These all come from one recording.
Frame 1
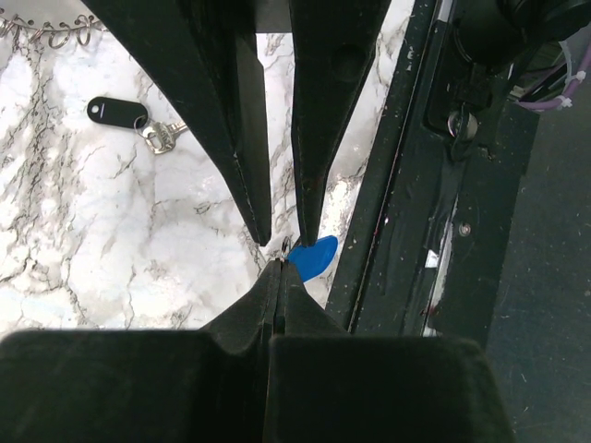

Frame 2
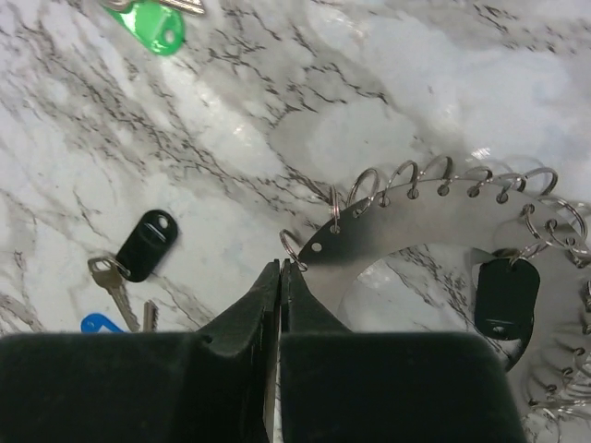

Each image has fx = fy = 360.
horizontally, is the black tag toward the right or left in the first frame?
Left

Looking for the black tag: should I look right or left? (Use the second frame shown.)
Right

